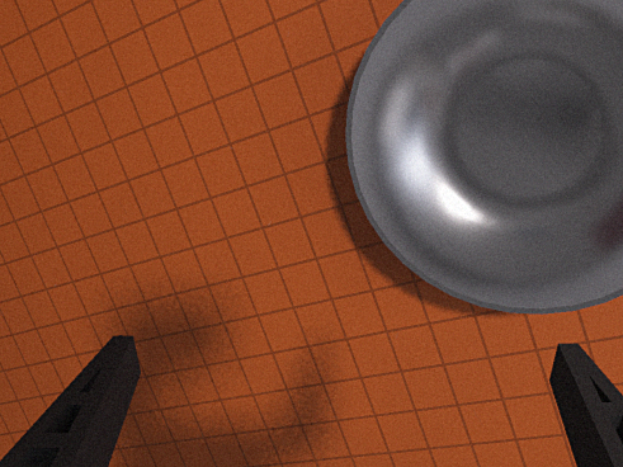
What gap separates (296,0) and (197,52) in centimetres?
7.0

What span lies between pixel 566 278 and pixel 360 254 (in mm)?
119

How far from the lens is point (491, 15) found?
0.302 metres

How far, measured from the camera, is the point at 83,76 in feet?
1.361

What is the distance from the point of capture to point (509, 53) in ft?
1.025

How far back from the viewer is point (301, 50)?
0.355 metres

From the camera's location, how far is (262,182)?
0.391 m

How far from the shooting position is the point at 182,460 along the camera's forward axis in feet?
1.615

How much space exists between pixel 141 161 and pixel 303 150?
4.54 inches

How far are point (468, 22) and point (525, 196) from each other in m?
0.094

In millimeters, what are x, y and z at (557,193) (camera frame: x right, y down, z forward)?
(127, -21, 325)

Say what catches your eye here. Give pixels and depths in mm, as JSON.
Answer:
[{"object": "bowl", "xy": [542, 128], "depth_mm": 318}]

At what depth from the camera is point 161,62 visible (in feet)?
1.281

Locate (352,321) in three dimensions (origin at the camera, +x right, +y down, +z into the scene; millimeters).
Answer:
(25, 55, 399)

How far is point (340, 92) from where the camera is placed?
355mm
